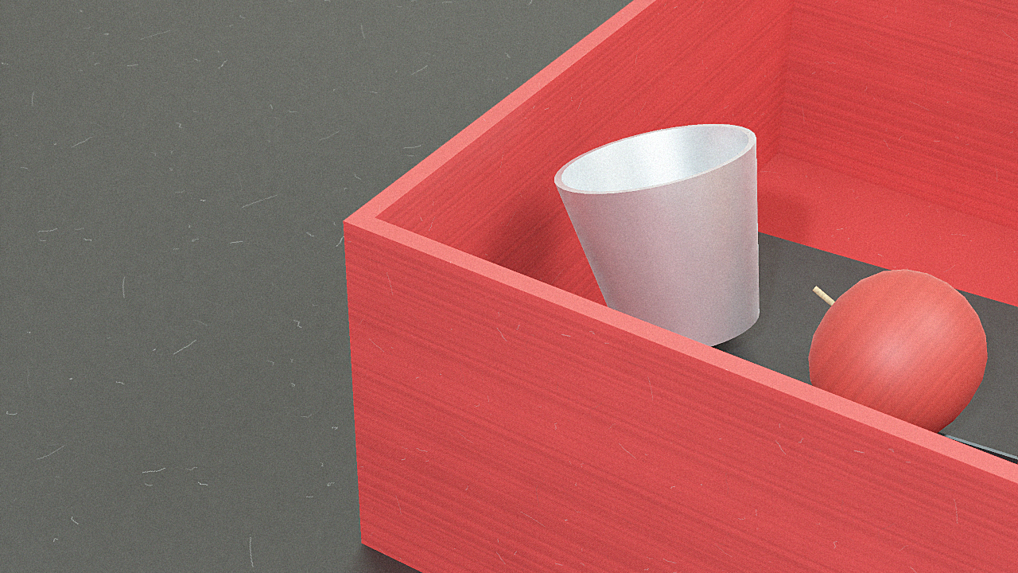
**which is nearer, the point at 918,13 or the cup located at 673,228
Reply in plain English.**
Of the point at 918,13 and the cup located at 673,228, the one in front from the camera's view is the cup located at 673,228.

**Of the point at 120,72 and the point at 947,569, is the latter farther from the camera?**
No.

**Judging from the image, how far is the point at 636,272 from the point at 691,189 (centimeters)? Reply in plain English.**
As the crow flies, the point at 636,272 to the point at 691,189 is 4.4 cm.

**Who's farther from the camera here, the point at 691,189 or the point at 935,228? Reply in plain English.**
From the camera's viewpoint, the farther of the point at 691,189 and the point at 935,228 is the point at 935,228.

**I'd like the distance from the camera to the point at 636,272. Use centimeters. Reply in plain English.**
The point at 636,272 lies at roughly 73.5 cm from the camera.

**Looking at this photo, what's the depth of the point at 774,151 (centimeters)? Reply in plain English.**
Seen from the camera, the point at 774,151 lies at a depth of 104.8 cm.

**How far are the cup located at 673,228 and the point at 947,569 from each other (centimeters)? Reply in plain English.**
The actual distance between the cup located at 673,228 and the point at 947,569 is close to 18.2 cm.

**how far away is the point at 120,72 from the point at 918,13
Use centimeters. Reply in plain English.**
Measured point to point, the point at 918,13 and the point at 120,72 are 49.2 cm apart.

